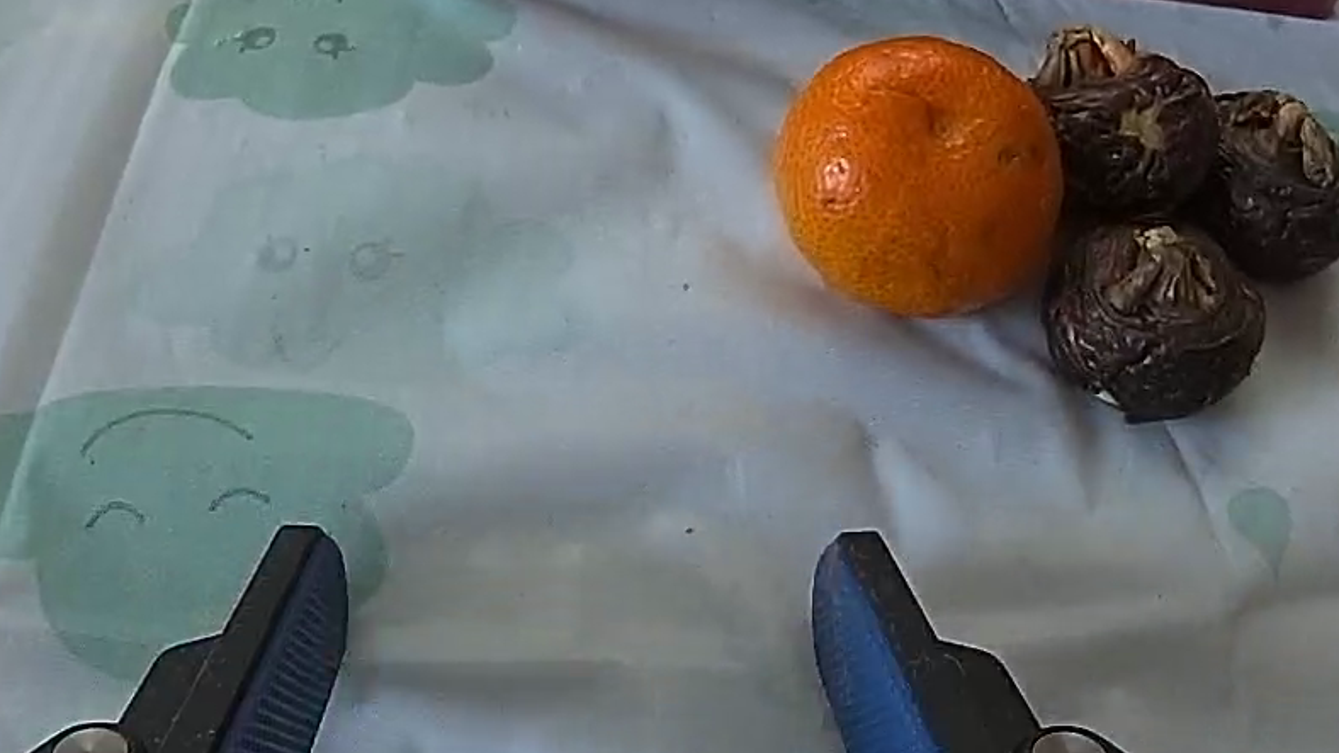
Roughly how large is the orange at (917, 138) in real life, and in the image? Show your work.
True size ≈ 3.9 cm
Opposite edges: (917, 38), (917, 315)
Size in pixels = 315 - 38 = 277 px
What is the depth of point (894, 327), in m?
0.152
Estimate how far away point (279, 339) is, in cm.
14.7
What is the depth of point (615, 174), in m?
0.169
